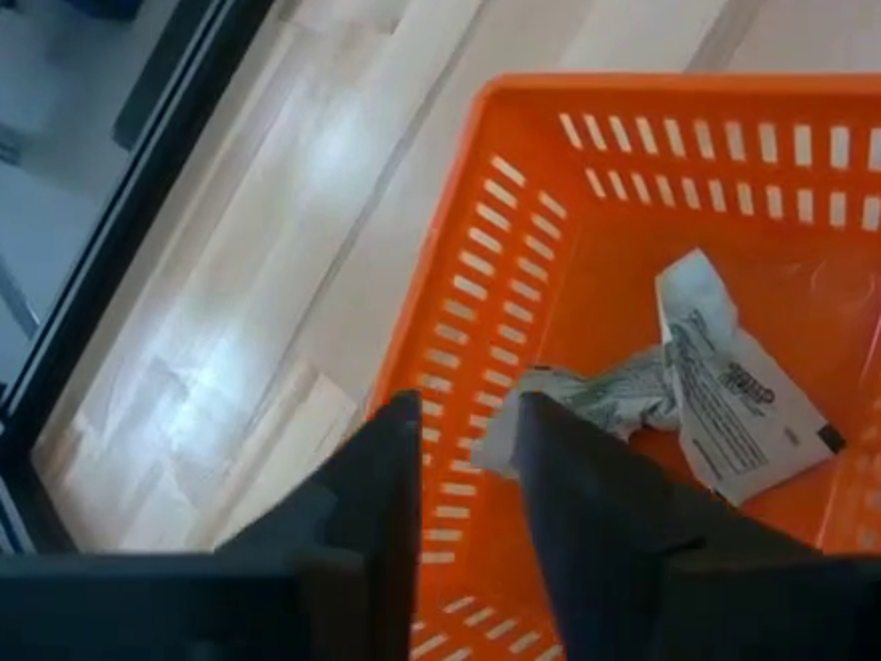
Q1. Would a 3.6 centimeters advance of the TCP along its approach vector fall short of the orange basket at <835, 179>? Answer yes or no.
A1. yes

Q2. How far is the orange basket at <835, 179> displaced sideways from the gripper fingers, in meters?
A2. 0.085 right

